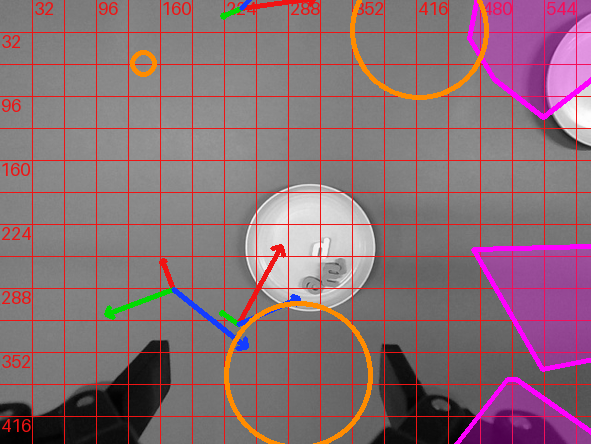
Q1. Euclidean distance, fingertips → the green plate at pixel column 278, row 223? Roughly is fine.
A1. around 41cm

